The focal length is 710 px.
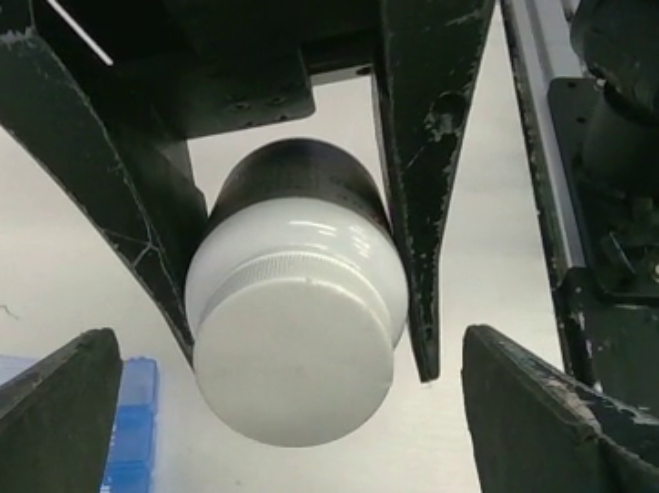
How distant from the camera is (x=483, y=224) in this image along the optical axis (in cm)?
44.1

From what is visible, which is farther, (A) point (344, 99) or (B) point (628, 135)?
(A) point (344, 99)

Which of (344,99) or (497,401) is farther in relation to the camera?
(344,99)

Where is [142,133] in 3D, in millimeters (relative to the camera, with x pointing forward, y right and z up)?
(161, -43, 26)

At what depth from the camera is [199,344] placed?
13.4 centimetres

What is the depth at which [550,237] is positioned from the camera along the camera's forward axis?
17.42 inches

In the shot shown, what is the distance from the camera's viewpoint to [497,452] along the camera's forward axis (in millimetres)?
123

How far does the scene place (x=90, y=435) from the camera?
125 millimetres

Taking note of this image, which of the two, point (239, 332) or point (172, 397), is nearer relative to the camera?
point (239, 332)

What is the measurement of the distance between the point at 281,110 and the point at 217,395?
0.09 meters

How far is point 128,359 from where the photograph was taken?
34.9 cm

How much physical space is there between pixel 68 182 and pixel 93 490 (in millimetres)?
62

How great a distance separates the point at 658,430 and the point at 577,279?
33.0 centimetres

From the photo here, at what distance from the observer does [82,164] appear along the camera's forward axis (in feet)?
0.47

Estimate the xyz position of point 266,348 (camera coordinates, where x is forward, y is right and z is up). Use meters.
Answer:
(0.134, -0.012, -0.019)

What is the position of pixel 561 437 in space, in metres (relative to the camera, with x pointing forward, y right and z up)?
(0.094, 0.030, -0.025)

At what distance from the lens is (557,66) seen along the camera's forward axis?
54.6 centimetres

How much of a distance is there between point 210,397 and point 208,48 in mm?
73

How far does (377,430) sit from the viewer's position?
351 mm

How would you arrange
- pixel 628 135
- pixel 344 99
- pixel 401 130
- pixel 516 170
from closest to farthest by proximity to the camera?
pixel 401 130, pixel 628 135, pixel 516 170, pixel 344 99

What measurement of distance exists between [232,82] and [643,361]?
0.953 ft

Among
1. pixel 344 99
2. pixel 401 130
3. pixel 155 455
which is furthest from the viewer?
pixel 344 99

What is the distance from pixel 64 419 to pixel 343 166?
93mm
